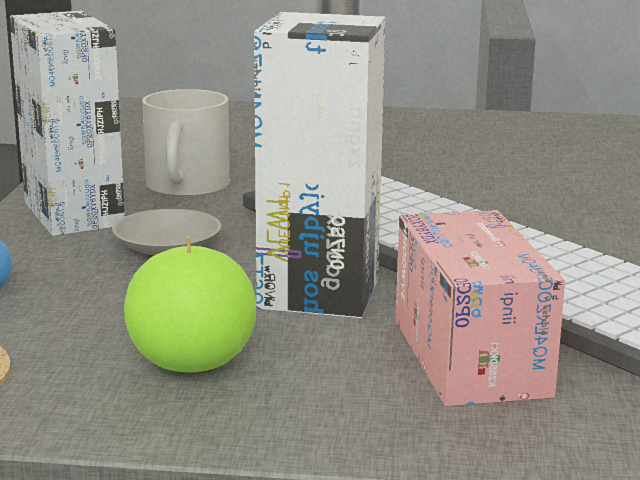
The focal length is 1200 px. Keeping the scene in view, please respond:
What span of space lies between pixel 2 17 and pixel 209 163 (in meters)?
3.205

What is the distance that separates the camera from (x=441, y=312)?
2.310 feet

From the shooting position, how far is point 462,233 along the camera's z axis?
761mm

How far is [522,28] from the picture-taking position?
269.4cm

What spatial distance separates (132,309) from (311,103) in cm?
17.9

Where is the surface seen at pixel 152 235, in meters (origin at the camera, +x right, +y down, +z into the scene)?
(-0.135, -0.004, 0.963)

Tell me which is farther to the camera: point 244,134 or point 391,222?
point 244,134

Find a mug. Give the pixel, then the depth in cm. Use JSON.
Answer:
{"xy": [186, 141], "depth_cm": 105.4}

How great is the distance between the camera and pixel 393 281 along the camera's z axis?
888 mm

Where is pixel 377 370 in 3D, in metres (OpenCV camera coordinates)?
(0.036, 0.082, 0.752)

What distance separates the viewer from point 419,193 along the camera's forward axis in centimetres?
103.1

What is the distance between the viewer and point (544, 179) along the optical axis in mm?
1125

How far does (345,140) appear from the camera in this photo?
0.782 m

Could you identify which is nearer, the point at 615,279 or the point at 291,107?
the point at 291,107

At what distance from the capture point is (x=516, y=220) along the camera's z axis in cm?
101.7

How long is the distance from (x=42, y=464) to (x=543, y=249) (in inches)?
16.76

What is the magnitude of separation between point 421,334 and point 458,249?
0.061 metres

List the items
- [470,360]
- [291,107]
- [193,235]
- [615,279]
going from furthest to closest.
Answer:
[193,235], [615,279], [291,107], [470,360]
